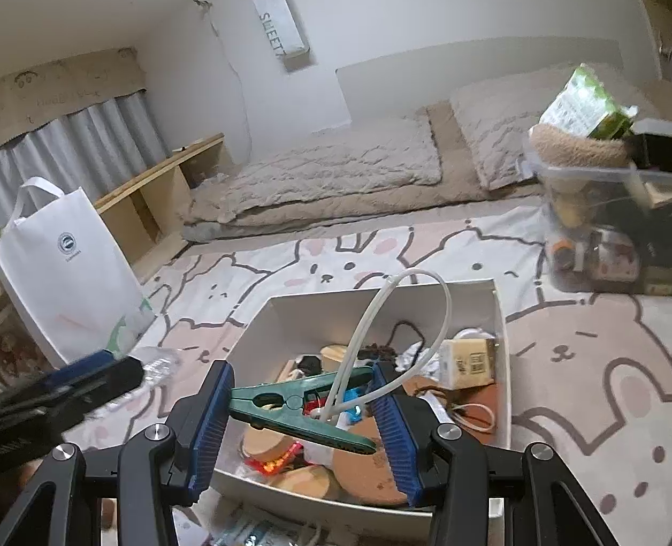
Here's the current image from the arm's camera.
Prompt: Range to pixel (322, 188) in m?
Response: 0.891

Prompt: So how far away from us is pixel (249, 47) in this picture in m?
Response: 1.050

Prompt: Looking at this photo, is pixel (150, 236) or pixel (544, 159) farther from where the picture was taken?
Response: pixel (150, 236)

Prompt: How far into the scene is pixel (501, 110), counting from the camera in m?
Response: 0.762

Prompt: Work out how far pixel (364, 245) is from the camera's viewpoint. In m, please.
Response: 0.726

